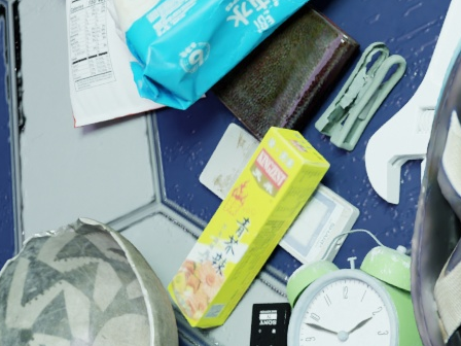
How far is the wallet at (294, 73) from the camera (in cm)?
69.6
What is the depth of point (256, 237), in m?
0.632
